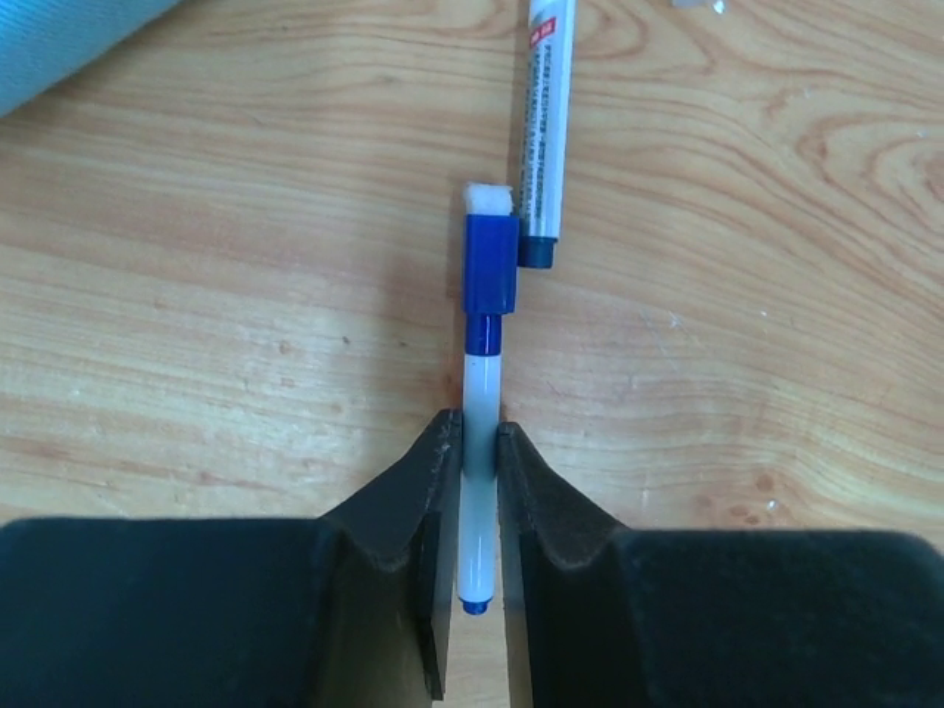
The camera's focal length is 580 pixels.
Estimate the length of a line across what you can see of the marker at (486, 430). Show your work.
Actual size ≈ 11.1 cm
Edges: (482, 613), (492, 186)
Size in the image = sqrt((492 - 482)^2 + (613 - 186)^2) = 427 px
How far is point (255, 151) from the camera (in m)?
0.134
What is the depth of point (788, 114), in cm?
14.7
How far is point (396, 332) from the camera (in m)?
0.146
